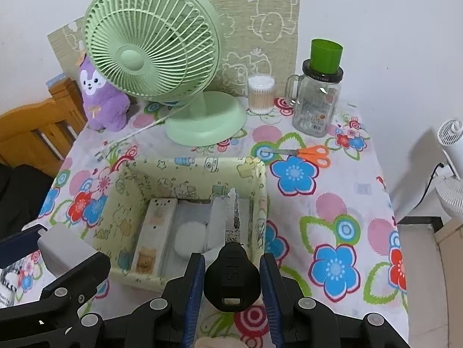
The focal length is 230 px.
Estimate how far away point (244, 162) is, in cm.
27.7
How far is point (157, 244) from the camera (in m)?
0.305
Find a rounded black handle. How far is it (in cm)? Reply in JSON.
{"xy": [232, 277], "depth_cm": 11.6}
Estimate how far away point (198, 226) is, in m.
0.321
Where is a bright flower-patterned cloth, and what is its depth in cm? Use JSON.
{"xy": [333, 264], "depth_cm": 29.9}
